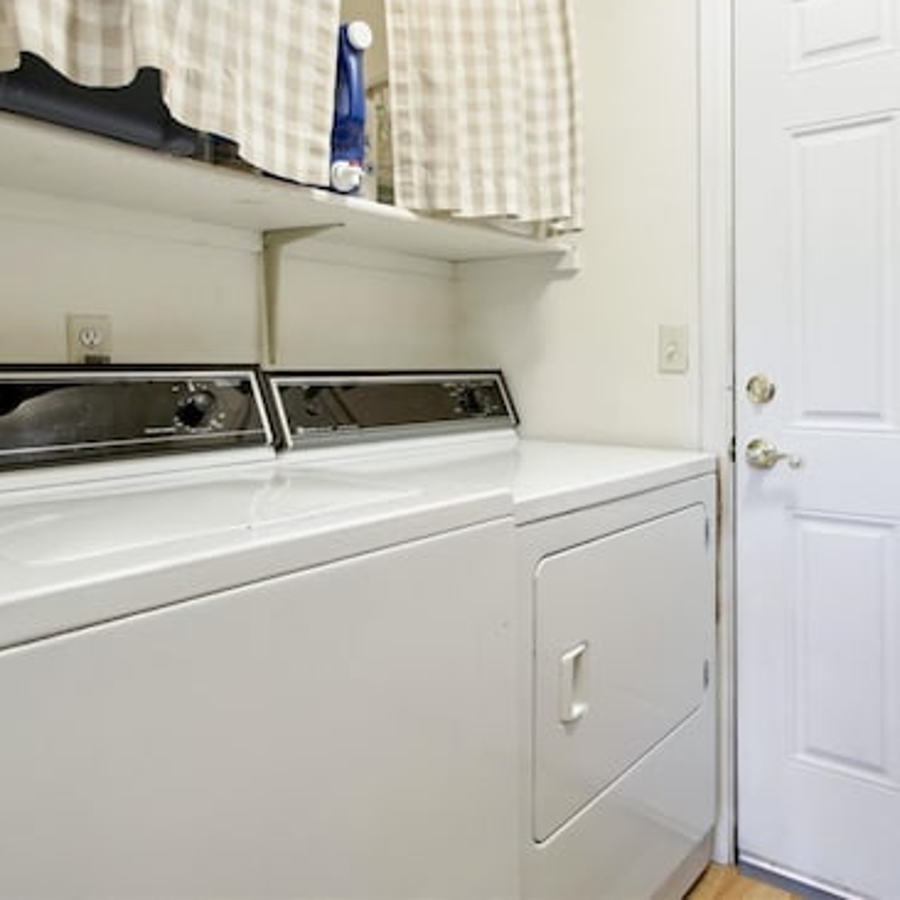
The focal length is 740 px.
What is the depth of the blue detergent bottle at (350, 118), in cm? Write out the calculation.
Endpoints: (354, 21), (346, 194)
True size ≈ 33.5 cm
Size in pixels = √((354 − 346)² + (194 − 21)²) = 173 px
Depth = focal length × true size ÷ size in pixels = 740 × 33.5 ÷ 173 = 143.3 cm
